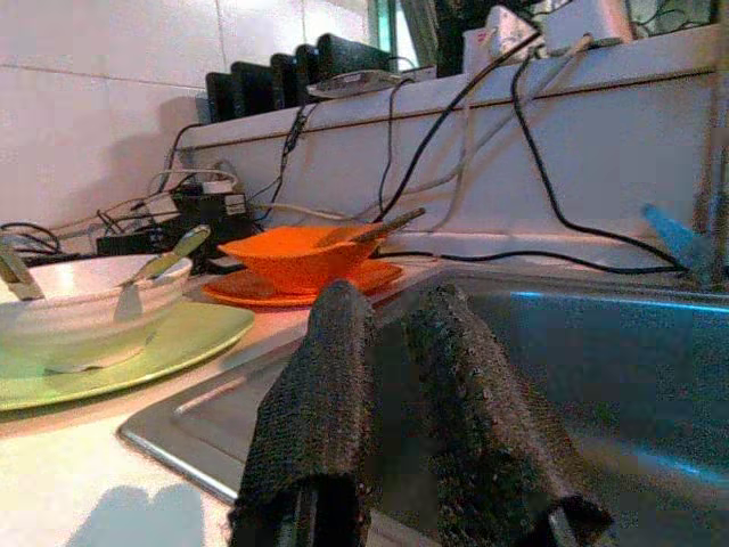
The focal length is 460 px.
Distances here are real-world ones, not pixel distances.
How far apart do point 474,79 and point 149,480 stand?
487 millimetres

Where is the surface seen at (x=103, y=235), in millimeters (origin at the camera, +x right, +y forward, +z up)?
(-465, 824, 61)

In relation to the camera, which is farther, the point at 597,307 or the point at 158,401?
the point at 597,307

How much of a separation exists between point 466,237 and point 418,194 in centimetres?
8.8

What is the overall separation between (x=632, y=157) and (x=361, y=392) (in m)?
0.500

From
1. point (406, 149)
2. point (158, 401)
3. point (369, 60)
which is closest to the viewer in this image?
point (158, 401)

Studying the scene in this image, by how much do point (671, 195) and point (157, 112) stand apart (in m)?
0.852

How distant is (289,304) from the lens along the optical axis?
471 mm

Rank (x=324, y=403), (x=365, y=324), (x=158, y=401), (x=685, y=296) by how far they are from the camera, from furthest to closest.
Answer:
1. (x=685, y=296)
2. (x=158, y=401)
3. (x=365, y=324)
4. (x=324, y=403)

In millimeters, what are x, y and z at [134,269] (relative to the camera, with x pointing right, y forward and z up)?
(-202, 409, 0)

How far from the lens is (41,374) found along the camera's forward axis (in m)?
0.318

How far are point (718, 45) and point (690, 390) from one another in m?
0.293

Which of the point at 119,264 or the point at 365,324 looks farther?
the point at 119,264

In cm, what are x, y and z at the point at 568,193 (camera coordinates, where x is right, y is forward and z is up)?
(23.0, 50.8, 8.4)

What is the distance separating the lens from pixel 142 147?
0.866 meters

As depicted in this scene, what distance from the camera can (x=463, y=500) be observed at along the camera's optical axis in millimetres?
63

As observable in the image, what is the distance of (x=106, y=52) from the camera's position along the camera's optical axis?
0.810 m

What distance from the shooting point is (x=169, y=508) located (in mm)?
193

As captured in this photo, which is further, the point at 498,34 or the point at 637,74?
the point at 498,34

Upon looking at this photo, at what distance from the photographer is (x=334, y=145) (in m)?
0.690

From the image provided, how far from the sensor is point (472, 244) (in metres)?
0.587

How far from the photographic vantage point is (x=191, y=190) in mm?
796

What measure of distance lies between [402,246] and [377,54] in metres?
0.382
